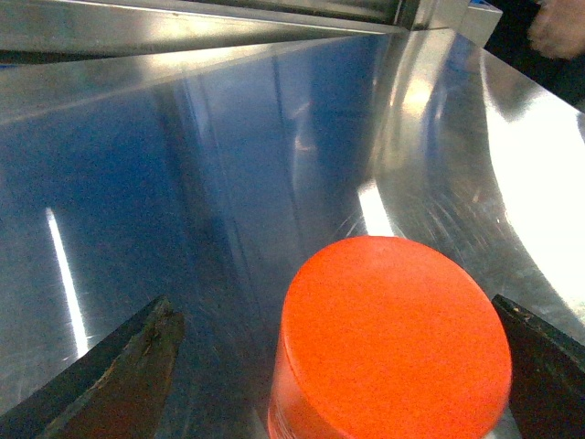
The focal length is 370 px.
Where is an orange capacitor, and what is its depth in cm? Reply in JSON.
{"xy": [393, 339], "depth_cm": 6.7}
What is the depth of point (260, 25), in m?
0.357
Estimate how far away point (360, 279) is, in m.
0.075
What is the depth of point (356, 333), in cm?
6.8
